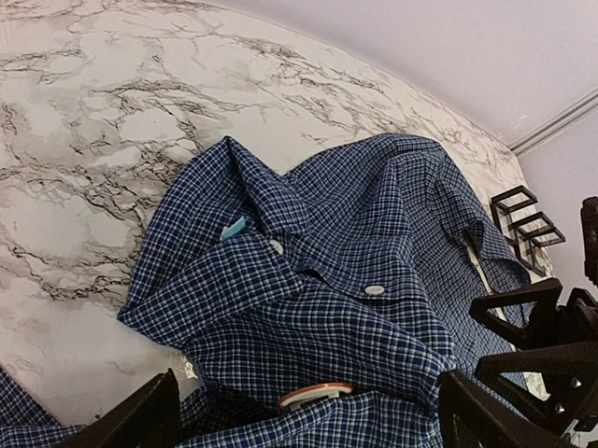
the depth at the spot at <144, 379>? (in centimeters) No need to be exact. ~18 centimetres
Range to the spot at <337, 213>? (in centimeters) No need to be exact. ~30 centimetres
Let me check the distance from the spot at <445, 180> to the spot at <542, 85>. (in centimeters) No need to be exact. ~44 centimetres
Depth to the spot at <184, 386>, please. (in centimeters) No need to be exact. ~19 centimetres
So how far away from us is the spot at <445, 180> in this picture? (in centimeters) No need to be exact. ~43 centimetres
Depth to the spot at <157, 359>, please. (in centimeters) No need to be exact. ~19 centimetres
